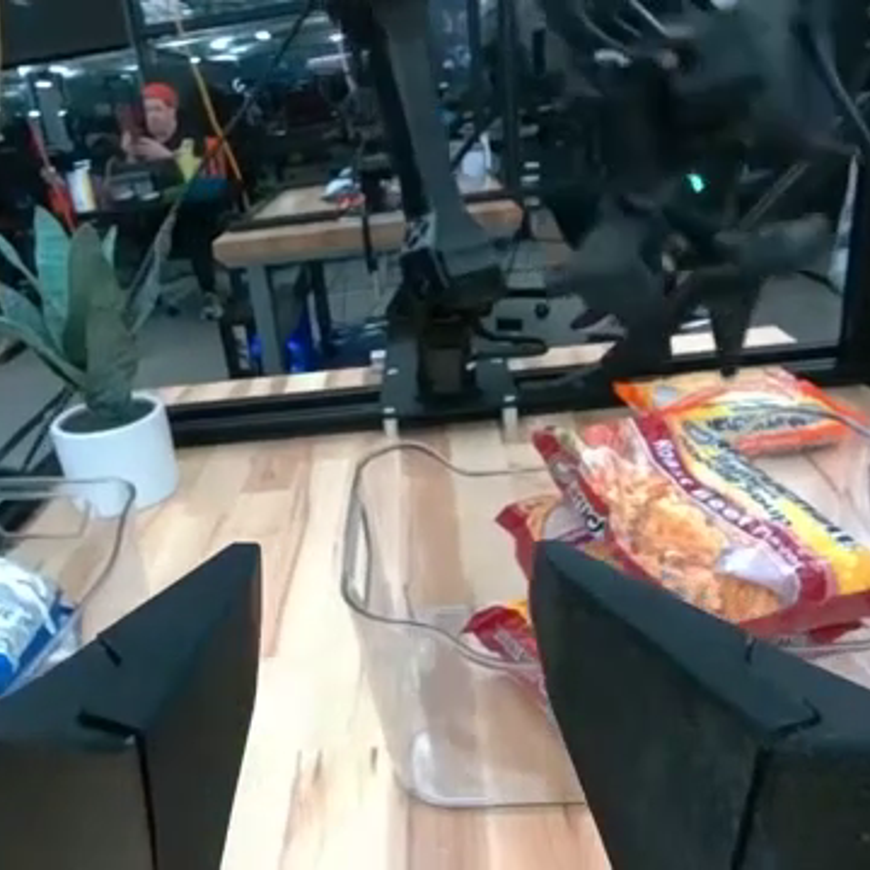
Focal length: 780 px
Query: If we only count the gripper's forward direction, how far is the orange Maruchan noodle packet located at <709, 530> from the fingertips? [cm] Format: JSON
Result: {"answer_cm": 20.8}
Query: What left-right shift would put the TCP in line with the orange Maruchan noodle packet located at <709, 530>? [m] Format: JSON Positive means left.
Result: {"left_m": -0.157}
